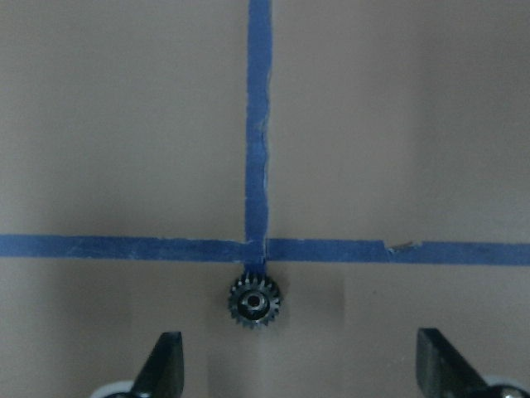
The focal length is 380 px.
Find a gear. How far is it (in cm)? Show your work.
Position in the image: (254, 300)
Endpoints: (251, 328), (257, 275)
Size in the image = √((257 − 251)² + (328 − 275)²) = 53 px
Real size ≈ 2.3 cm
Depth = focal length × real size / size in the image = 380 × 2.3 / 53 = 16.5 cm
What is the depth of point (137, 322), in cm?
16.9
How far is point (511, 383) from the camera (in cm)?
17.3
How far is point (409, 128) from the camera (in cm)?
16.0
